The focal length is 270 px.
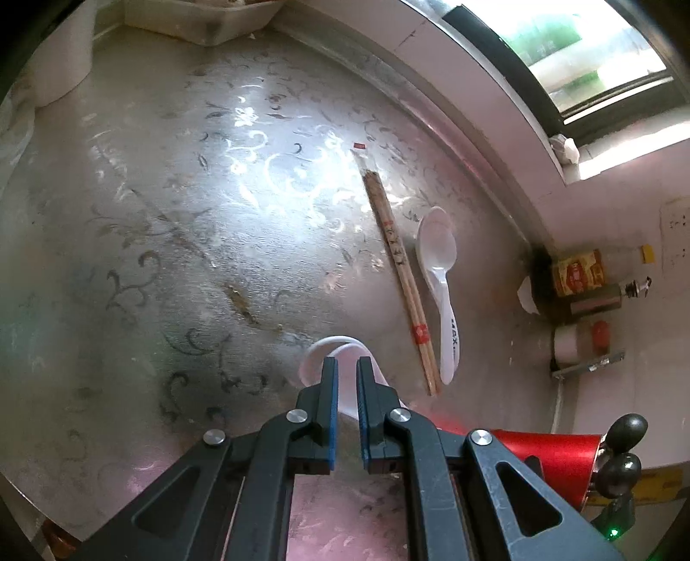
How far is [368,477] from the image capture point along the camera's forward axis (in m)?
0.167

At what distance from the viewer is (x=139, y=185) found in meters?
0.122

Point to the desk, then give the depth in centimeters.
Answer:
(180, 241), 13.5 centimeters

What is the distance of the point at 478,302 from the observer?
0.268 meters

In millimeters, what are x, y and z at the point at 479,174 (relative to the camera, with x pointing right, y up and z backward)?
(199, 178, -323)

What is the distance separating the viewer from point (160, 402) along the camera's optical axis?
11.3 centimetres

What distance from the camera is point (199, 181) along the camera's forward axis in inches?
5.69

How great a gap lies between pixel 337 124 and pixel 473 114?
0.197 m

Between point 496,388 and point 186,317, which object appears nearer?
point 186,317

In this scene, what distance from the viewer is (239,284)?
150 millimetres

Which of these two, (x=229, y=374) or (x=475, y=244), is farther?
(x=475, y=244)

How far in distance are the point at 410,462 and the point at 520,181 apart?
415 millimetres

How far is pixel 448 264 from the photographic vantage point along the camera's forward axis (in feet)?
0.719

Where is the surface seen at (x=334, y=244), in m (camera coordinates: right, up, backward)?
(-0.006, 0.038, -0.188)

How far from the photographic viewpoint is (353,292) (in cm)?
18.8

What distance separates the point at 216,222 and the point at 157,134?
0.092 meters

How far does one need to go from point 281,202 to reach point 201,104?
0.116 meters

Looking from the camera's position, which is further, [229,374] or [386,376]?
[386,376]
